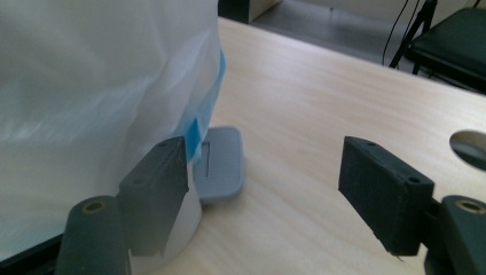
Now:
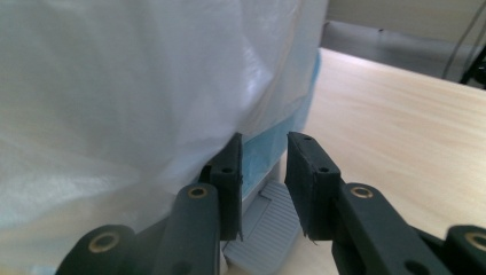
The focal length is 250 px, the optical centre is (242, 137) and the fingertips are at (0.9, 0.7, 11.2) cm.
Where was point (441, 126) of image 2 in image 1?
[351, 104]
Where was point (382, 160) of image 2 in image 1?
[294, 140]
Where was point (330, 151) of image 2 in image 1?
[247, 134]
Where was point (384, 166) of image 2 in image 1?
[295, 145]
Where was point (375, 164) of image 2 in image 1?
[287, 143]
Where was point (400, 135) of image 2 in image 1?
[314, 114]
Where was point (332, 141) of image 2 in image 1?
[251, 123]
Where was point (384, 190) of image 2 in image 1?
[292, 168]
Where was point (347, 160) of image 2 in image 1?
[262, 142]
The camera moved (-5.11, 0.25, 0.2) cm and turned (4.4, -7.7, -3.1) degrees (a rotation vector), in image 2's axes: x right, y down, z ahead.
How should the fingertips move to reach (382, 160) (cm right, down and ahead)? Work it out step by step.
In image 1: (294, 140)
Lens distortion: small
Corrected for the turn = (294, 140) rotated by (-4.4, 7.7, 3.1) degrees = (330, 164)
Shift in x = 330 - 382 = -52 px
Pixels from centre = 330 - 242 = 88 px
Depth = (focal length · move right - pixels from centre · move ahead) / shift = (250 · (-5.11) - 88 · 0.2) / (-52) = (-1277.5 - 17.6) / (-52) = -1295.1 / (-52) = 24.9 cm
Right of the camera = (x - centre x) · depth / focal length = (382 - 242) · 24.9 / 250 = 13.9 cm
Down from the camera = (y - centre y) · depth / focal length = (160 - 137) · 24.9 / 250 = 2.3 cm
Offset = (right, down, depth) - fingertips = (13.9, 2.3, 24.9) - (0.9, 0.7, 11.2) = (13.0, 1.6, 13.7) cm
Between the fingers? no
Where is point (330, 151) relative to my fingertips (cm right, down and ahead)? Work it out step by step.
In image 1: (247, 134)
Lens distortion: small
Corrected for the turn = (247, 134) rotated by (-4.4, 7.7, 3.1) degrees = (281, 155)
Shift in x = 281 - 330 = -49 px
Pixels from centre = 281 - 242 = 39 px
Depth = (focal length · move right - pixels from centre · move ahead) / shift = (250 · (-5.11) - 39 · 0.2) / (-49) = (-1277.5 - 7.8) / (-49) = -1285.3 / (-49) = 26.2 cm
Right of the camera = (x - centre x) · depth / focal length = (330 - 242) · 26.2 / 250 = 9.2 cm
Down from the camera = (y - centre y) · depth / focal length = (151 - 137) · 26.2 / 250 = 1.5 cm
Offset = (right, down, depth) - fingertips = (9.2, 1.5, 26.2) - (0.9, 0.7, 11.2) = (8.3, 0.8, 15.0) cm
Between the fingers? no
